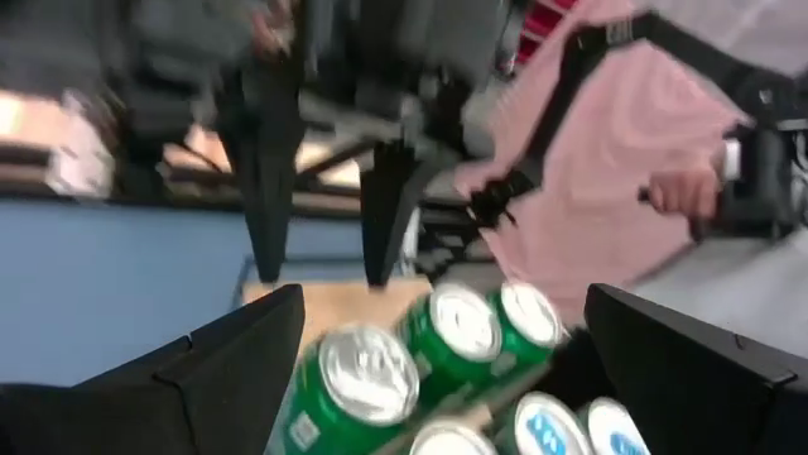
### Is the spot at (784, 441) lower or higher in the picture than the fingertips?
Lower

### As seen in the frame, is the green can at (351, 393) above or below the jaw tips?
Below

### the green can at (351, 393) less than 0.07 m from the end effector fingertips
No

